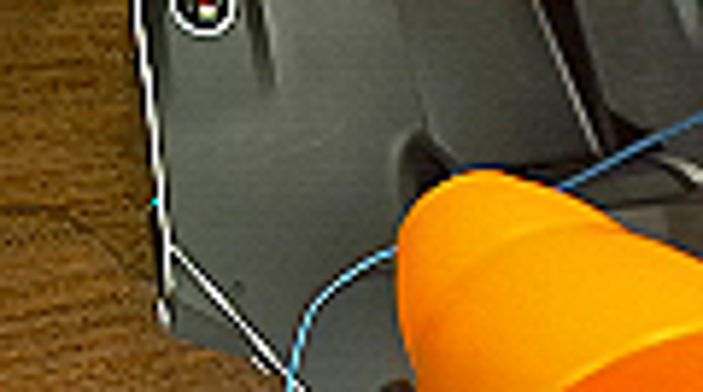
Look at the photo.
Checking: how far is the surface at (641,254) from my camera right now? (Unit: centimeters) ~13.5 cm
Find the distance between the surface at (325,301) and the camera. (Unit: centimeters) ~40.4 cm
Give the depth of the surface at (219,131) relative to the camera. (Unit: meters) ~0.413 m
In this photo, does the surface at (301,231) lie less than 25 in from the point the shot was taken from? yes
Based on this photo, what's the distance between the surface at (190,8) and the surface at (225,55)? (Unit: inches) ~1.8 in
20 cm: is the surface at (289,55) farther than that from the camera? yes
